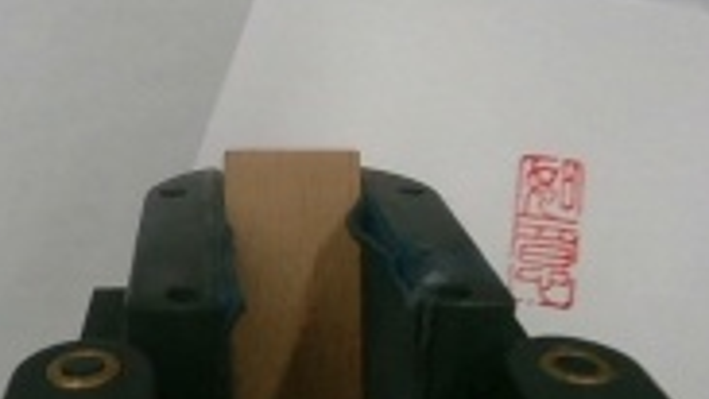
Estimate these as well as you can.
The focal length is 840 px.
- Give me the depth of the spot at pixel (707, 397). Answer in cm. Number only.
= 16.7
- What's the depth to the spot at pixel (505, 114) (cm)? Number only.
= 18.7
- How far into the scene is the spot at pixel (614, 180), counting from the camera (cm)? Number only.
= 18.3
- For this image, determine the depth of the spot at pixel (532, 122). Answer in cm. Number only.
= 18.7
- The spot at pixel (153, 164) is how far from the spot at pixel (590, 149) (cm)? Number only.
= 9.2
